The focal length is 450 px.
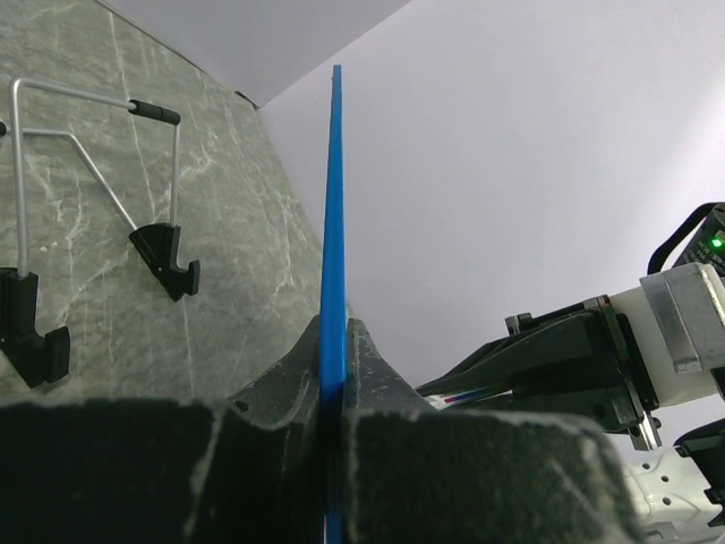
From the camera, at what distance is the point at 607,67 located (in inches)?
27.91

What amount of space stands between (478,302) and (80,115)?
0.621 m

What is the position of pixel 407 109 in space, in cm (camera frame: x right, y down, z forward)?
(8.4, -30.1, 80.6)

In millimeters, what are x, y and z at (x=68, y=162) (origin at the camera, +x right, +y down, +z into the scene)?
(-244, -94, 366)

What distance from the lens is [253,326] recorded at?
1.613 ft

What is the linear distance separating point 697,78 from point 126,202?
813 millimetres

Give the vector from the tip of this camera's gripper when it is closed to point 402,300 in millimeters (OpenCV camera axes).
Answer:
(82, 30, 660)

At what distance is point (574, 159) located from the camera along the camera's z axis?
0.724 metres

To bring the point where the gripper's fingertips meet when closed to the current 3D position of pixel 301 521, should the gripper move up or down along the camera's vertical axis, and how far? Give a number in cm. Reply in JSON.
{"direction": "down", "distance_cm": 2.4}

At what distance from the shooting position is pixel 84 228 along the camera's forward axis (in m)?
0.347

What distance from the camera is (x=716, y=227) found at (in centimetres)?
23.7

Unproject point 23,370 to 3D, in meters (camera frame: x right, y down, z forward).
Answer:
(-0.196, 0.055, 0.254)

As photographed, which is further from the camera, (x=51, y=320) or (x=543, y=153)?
(x=543, y=153)

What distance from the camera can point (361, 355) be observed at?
0.107 meters

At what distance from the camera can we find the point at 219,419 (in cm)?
3.9

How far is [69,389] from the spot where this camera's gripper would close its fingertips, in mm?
224

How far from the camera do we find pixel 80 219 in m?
0.348

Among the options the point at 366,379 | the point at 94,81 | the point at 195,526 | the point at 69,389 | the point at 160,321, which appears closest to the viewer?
the point at 195,526

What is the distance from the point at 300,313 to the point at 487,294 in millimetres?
340

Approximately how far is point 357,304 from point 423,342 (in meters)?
0.141

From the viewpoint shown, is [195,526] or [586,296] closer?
[195,526]

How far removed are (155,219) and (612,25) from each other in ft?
2.462

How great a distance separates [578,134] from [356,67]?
415mm

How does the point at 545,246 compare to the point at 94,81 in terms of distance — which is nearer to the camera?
the point at 94,81

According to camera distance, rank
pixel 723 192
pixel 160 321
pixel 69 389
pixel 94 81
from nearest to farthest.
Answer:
1. pixel 69 389
2. pixel 160 321
3. pixel 94 81
4. pixel 723 192

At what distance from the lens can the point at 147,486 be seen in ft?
0.103

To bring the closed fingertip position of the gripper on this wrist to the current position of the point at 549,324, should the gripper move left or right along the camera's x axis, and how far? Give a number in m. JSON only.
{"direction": "right", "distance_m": 0.112}
